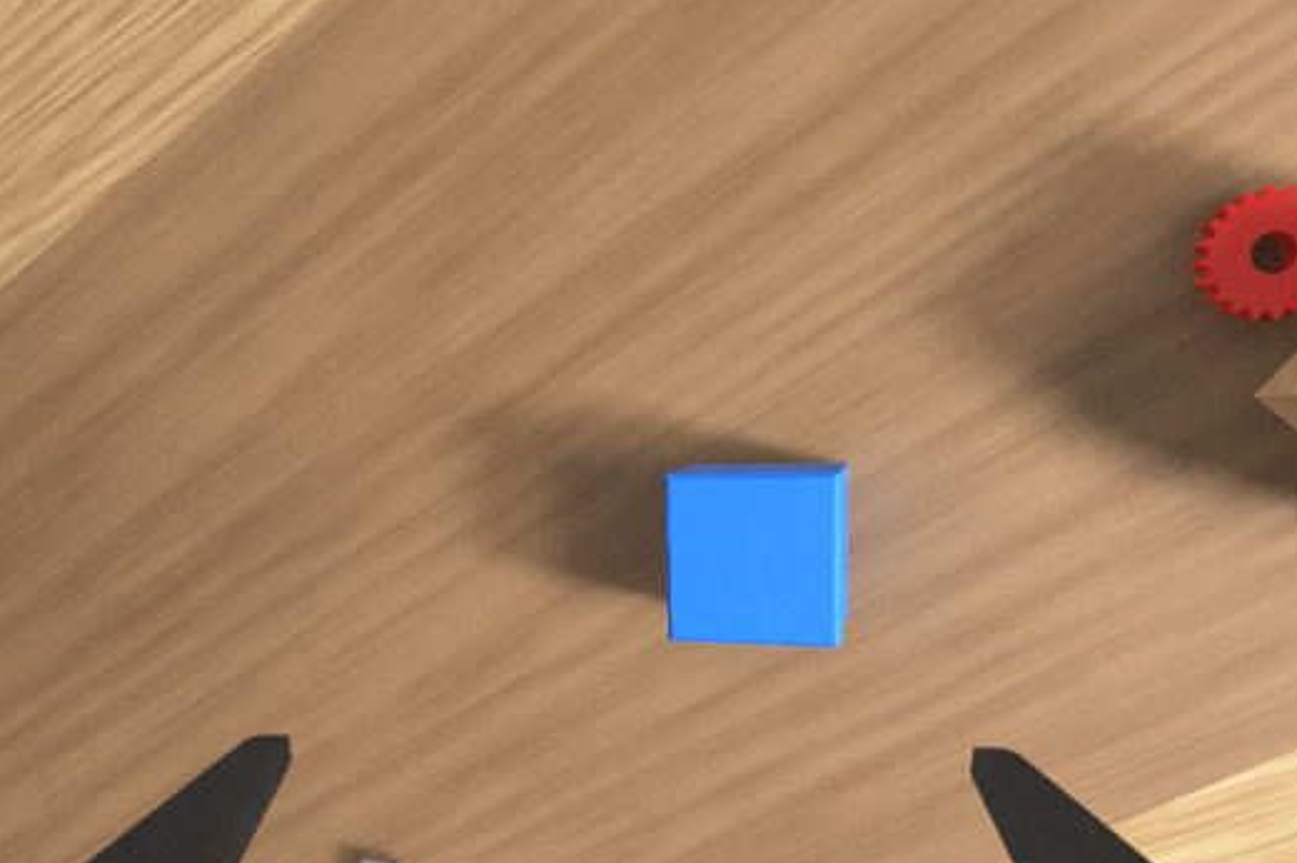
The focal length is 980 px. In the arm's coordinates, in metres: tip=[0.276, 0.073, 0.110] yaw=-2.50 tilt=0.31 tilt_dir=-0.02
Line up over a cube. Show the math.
Cube: at (756, 554)
Spot straight below the gripper: (757, 581)
Offset right in the picture ≈ 0.000 m
Offset up in the picture ≈ 0.006 m
Picture right, in the arm's axes = (cos(yaw), sin(yaw)) = (cos(-2.50), sin(-2.50)) = (-0.801, -0.598)
Picture up, in the arm's axes = (-sin(yaw), cos(yaw)) = (0.598, -0.801)
Move = offset right × picture right + offset up × picture up = 0.000 × (-0.801, -0.598) + 0.006 × (0.598, -0.801) = (0.004, -0.005) m
Goal = tip + move = (0.276, 0.073) + (0.004, -0.005) = (0.280, 0.068) m
Distance to move = √(0.004² + (-0.005)²) = 0.006 m
Already lined up (within 0.02 m)? 0.006 < 0.02, so yes
